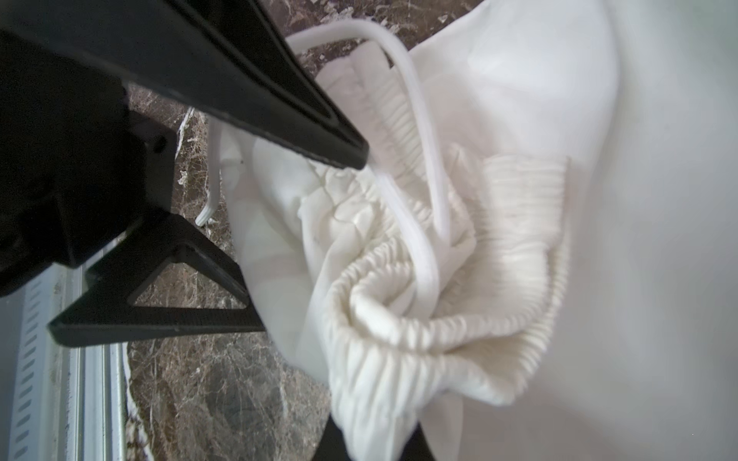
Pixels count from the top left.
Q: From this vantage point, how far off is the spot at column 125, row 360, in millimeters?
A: That's 206 mm.
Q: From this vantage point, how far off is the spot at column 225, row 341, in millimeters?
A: That's 178 mm.
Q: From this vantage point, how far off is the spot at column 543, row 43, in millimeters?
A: That's 133 mm.
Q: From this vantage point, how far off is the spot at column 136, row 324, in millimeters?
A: That's 91 mm.
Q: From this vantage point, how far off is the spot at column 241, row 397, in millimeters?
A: That's 163 mm.
